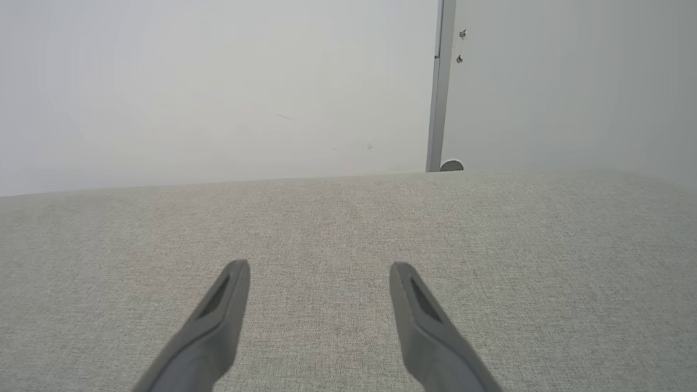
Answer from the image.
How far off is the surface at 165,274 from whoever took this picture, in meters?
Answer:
Depth: 0.266 m.
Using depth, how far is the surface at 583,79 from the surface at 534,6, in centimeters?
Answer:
It's about 15.6 cm.
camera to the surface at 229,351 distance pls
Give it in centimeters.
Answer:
The surface at 229,351 sits about 8.2 cm away.
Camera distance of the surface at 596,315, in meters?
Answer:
Looks like 0.230 m.
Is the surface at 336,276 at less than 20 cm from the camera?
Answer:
no
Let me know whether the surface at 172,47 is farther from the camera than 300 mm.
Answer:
yes
